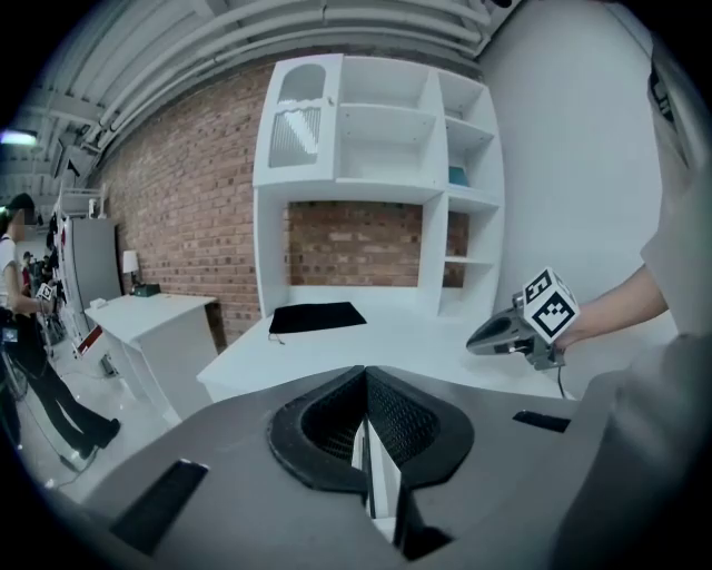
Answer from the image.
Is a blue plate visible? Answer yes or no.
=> no
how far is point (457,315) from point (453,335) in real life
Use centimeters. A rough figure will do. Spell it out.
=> twenty centimetres
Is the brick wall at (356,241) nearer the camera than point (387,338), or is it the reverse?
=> point (387,338)
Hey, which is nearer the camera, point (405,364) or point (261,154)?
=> point (405,364)
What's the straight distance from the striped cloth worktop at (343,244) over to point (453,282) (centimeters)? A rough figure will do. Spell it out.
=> not visible
